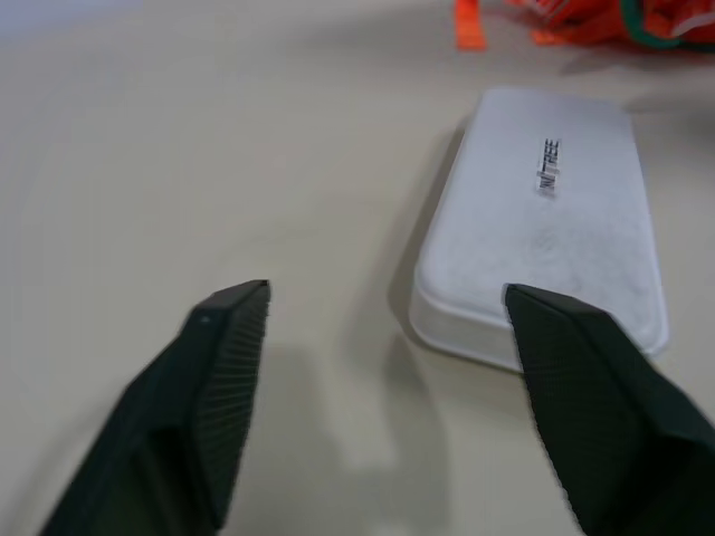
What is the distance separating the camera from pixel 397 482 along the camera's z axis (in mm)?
137

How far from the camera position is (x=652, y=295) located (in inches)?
5.51

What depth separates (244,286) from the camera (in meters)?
0.10

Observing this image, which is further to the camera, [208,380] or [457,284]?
[457,284]

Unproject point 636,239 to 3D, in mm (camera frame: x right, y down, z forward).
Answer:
(99, -11, 155)

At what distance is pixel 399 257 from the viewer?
0.654 ft

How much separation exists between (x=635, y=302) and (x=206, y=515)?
0.13 m

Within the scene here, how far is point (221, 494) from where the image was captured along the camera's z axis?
6.9cm

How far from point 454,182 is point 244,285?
0.11 m

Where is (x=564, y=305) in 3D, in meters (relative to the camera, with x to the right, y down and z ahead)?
(0.038, 0.007, 0.081)

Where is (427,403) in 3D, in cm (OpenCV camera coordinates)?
(2.5, 4.7, 15.5)

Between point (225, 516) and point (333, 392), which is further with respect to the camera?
point (333, 392)

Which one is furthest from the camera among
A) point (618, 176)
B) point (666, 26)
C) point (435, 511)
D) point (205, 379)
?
point (666, 26)

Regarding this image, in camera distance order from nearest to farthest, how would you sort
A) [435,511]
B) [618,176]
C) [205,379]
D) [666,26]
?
[205,379]
[435,511]
[618,176]
[666,26]

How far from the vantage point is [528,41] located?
1.215 feet

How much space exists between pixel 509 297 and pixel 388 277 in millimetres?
93

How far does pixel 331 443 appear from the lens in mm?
144

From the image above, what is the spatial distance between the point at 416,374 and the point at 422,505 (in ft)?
0.14

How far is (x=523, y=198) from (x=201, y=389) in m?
0.14

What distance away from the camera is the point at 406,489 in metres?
0.14

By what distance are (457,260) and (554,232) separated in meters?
0.04

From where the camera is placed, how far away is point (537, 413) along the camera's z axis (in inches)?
3.39
